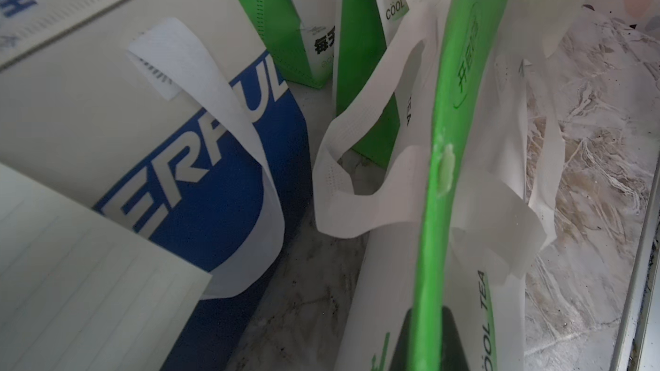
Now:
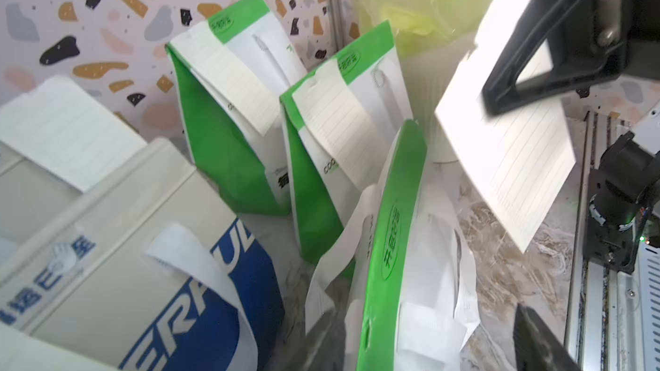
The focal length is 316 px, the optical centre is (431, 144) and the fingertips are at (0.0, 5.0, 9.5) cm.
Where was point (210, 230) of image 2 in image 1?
[229, 54]
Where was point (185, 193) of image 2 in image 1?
out of view
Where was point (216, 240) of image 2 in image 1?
[237, 71]
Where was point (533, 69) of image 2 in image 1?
out of view
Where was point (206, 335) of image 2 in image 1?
[221, 192]
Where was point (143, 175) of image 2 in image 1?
out of view
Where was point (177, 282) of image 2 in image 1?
[181, 111]
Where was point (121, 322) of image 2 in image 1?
[99, 147]
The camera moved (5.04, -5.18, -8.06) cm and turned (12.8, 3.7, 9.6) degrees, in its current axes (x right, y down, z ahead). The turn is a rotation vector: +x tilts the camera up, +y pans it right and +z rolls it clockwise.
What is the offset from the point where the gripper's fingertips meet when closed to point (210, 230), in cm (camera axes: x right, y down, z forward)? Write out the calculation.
Match in image 1: (229, 54)
Lens distortion: small, but non-square pixels can throw off triangulation
Depth ≈ 25.1 cm
Right of the camera ≈ -17.6 cm
Down from the camera ≈ 6.4 cm
Offset = (right, down, depth) - fingertips = (-17.6, 6.4, 25.1) - (0.0, 5.0, 9.5) = (-17.6, 1.4, 15.6) cm
Between the fingers? no
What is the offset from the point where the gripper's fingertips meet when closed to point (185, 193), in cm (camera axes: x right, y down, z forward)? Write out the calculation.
Match in image 1: out of view, so can't triangulate
Depth ≈ 23.5 cm
Right of the camera ≈ -18.3 cm
Down from the camera ≈ 3.4 cm
Offset = (right, down, depth) - fingertips = (-18.3, 3.4, 23.5) - (0.0, 5.0, 9.5) = (-18.3, -1.6, 14.0) cm
Between the fingers? no
